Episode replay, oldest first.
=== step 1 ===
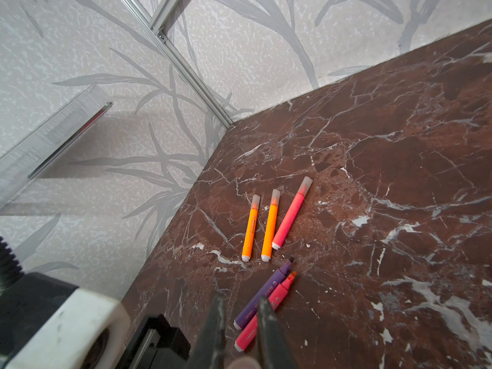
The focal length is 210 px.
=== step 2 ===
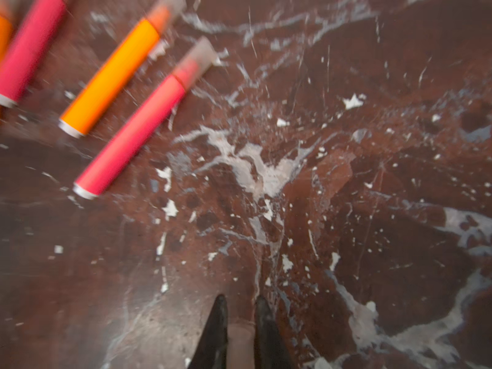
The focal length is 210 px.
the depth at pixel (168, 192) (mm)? around 142mm
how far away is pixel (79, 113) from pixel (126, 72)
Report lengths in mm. around 44mm
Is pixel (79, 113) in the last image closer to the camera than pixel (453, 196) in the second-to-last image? yes
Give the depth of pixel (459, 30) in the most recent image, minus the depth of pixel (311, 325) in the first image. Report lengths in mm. -98mm
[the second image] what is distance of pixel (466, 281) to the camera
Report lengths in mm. around 120mm
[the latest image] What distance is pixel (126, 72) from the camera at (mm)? around 156mm
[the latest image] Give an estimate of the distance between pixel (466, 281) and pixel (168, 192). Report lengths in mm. around 184mm
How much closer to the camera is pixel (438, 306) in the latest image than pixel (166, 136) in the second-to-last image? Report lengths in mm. 601mm
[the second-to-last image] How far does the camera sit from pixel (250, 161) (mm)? around 567mm
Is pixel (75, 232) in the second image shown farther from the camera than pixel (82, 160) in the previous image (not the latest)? no
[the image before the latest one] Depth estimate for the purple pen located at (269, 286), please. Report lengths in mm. around 297mm
